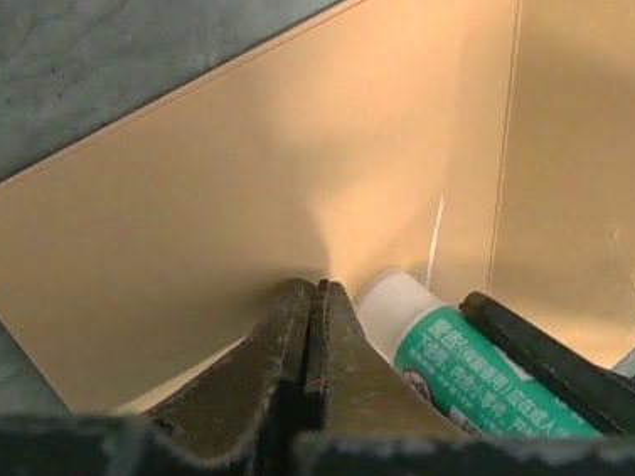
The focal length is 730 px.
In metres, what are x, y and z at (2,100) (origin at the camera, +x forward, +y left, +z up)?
(0.089, 0.038, 0.017)

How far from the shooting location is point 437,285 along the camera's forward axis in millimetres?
184

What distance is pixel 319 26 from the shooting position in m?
0.112

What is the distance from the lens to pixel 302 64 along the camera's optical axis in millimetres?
115

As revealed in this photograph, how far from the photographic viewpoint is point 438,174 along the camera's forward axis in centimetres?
15.8

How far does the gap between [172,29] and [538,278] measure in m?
0.131

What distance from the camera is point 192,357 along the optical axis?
141 mm

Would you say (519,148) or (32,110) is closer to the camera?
(32,110)

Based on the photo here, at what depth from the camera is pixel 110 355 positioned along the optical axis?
0.412ft

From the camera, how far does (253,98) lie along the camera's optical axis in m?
0.112

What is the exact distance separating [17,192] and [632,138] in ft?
0.437

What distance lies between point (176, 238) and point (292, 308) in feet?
0.073

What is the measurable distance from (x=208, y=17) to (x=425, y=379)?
3.46 inches

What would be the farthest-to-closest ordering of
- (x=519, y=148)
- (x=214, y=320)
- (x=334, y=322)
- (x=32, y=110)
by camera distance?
(x=519, y=148) > (x=214, y=320) > (x=334, y=322) > (x=32, y=110)

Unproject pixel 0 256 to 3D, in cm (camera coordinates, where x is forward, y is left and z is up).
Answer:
(10.1, 4.3, -0.2)

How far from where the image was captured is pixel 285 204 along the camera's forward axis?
131 mm

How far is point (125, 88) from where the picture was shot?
0.323ft

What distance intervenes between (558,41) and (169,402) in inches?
4.35

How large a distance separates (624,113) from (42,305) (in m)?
0.128

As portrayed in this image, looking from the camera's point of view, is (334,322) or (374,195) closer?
(334,322)

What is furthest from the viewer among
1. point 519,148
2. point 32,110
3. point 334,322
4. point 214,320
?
point 519,148

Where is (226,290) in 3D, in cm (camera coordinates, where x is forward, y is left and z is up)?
(13.5, 1.7, -0.9)

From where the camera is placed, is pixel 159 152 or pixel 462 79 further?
pixel 462 79
